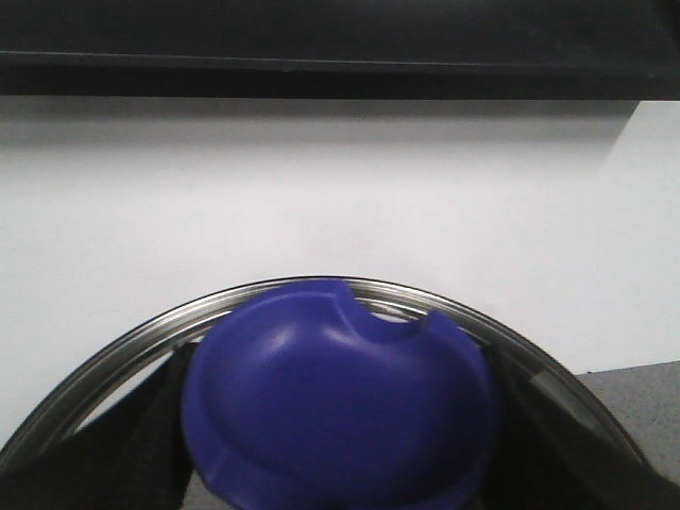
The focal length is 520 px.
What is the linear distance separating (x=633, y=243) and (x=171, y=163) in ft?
1.358

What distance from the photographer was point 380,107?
385 millimetres

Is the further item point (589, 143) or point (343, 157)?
point (589, 143)

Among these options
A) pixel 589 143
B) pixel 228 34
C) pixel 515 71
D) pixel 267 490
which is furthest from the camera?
pixel 589 143

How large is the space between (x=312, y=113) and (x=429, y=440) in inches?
12.12

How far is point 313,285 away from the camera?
10.9 cm

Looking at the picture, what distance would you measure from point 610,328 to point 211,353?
0.531 meters

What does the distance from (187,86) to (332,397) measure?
233mm

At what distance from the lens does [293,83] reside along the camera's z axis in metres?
0.301

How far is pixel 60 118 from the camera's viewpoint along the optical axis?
336 mm

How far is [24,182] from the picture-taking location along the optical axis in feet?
1.136

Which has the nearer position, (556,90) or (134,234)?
(556,90)

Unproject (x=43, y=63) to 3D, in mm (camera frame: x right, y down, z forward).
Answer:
(-147, -84, 261)

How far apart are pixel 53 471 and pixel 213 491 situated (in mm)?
26

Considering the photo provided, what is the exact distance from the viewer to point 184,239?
39.0 cm

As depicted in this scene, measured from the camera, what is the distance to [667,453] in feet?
1.541

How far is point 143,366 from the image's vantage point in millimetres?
172

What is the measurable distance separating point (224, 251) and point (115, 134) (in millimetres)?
113

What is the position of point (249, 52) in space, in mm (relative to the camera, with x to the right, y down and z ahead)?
(-50, -98, 285)

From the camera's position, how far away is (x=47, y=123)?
33.6 cm

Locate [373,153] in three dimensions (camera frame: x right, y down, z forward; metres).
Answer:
(0.025, -0.061, 0.398)

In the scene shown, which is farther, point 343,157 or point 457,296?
point 457,296

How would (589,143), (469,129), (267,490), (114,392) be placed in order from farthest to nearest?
(589,143), (469,129), (114,392), (267,490)
